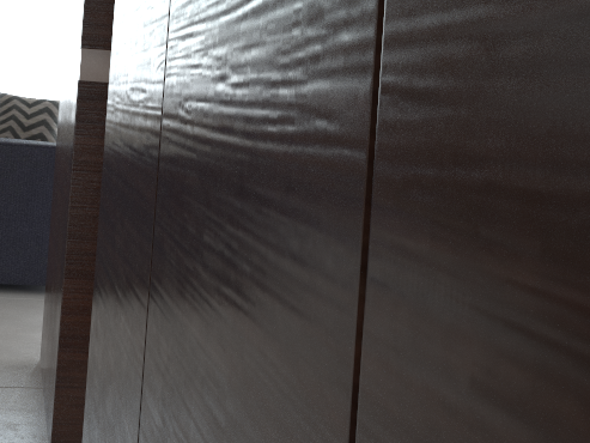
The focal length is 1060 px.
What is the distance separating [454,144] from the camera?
29 centimetres

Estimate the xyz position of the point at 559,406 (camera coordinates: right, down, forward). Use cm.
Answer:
(5, 4, 23)

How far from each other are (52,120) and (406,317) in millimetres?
5869

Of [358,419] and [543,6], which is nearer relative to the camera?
[543,6]

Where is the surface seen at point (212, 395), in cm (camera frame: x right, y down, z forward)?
(-4, 9, 58)

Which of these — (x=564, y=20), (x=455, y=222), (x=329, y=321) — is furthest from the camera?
(x=329, y=321)

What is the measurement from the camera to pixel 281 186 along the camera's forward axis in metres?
0.46

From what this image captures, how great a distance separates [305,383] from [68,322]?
5.34ft

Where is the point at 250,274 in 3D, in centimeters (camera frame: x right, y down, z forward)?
(-2, 2, 51)

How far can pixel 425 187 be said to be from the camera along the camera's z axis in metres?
0.31

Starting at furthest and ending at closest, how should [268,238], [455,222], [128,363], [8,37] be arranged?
[8,37]
[128,363]
[268,238]
[455,222]

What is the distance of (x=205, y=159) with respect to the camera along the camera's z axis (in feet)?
2.10

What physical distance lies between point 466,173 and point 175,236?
470 millimetres

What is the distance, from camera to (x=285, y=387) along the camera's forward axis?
443 mm

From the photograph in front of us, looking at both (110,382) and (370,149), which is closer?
(370,149)

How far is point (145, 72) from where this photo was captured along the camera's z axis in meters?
0.95

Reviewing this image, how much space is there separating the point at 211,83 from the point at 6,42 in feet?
20.8

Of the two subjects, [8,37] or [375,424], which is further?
[8,37]

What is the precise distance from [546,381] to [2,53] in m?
6.77

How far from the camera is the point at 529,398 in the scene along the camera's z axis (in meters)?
0.25

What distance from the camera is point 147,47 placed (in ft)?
3.10

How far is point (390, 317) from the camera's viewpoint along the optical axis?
0.33m

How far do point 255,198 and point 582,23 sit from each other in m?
0.29
